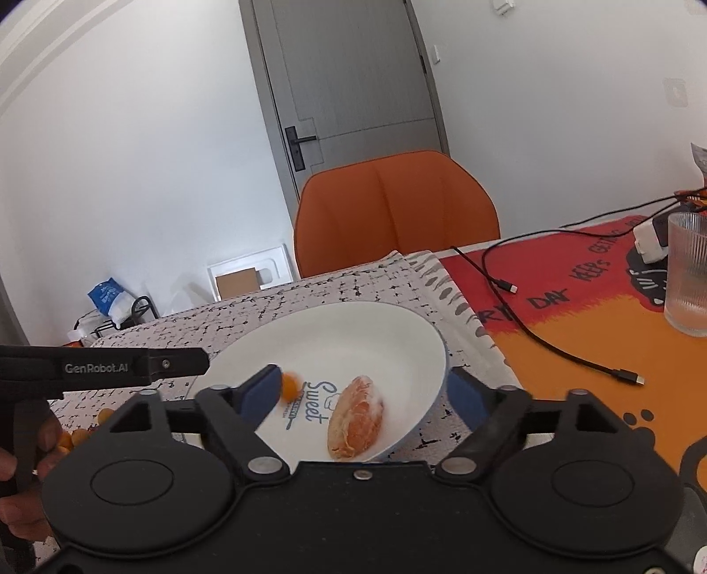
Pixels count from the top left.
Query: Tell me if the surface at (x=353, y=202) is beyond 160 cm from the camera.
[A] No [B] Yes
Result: A
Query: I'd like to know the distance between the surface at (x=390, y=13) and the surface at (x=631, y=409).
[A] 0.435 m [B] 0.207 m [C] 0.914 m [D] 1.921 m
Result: D
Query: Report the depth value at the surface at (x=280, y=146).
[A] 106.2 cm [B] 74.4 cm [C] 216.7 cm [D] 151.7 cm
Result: D
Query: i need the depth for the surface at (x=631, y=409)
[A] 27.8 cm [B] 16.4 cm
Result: B
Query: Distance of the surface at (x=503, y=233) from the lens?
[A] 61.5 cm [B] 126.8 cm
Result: B
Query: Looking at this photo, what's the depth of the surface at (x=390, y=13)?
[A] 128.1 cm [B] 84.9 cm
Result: A
